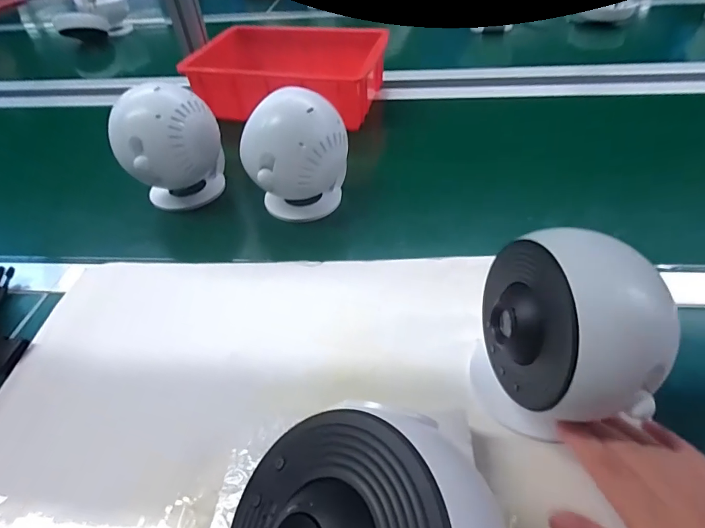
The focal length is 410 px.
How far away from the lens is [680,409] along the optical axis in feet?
0.96

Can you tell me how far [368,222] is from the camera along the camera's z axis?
508mm

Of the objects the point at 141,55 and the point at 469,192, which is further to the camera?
the point at 141,55

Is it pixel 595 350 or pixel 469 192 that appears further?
pixel 469 192

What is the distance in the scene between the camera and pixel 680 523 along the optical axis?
19.9 centimetres

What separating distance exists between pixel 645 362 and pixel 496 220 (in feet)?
0.87

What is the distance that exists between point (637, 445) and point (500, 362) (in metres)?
0.09

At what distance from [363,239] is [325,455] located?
1.067 feet

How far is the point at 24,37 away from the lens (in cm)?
140.0

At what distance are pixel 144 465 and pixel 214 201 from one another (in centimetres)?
31.1

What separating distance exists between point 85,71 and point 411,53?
1.03 meters

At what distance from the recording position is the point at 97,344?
366 mm

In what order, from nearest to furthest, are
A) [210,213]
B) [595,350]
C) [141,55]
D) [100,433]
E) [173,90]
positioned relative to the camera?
1. [595,350]
2. [100,433]
3. [173,90]
4. [210,213]
5. [141,55]

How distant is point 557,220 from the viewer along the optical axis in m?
0.45

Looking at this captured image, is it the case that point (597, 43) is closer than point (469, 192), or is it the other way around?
point (469, 192)

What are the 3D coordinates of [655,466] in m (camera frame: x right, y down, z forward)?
(0.163, 0.109, 0.221)

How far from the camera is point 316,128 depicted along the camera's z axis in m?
0.41

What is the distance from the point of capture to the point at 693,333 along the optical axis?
0.33 metres

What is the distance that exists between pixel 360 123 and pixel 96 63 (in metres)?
0.79

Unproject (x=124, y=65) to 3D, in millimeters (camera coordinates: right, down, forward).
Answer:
(-577, -502, 1040)

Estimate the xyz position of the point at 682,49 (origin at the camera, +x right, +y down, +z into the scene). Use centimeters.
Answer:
(73.7, -48.0, 91.8)

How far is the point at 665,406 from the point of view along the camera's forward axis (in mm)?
295

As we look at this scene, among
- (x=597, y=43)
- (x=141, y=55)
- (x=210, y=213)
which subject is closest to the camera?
(x=210, y=213)
